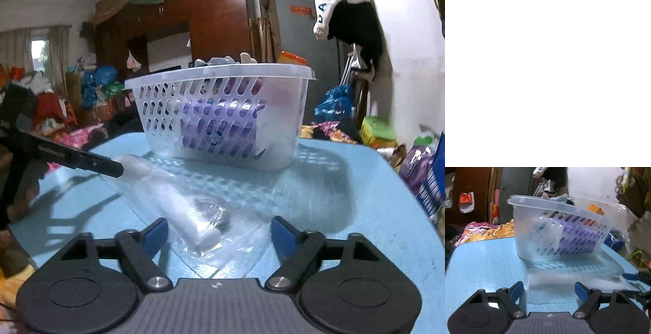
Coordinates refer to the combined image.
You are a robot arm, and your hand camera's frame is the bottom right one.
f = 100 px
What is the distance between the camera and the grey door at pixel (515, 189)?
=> Roughly 2184 mm
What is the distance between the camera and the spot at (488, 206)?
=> Roughly 1949 mm
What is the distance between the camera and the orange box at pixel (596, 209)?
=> Roughly 282 mm
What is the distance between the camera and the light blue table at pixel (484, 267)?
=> Roughly 175 mm
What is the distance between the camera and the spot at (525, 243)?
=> Roughly 200 mm
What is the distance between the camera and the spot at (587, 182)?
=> Roughly 931 mm
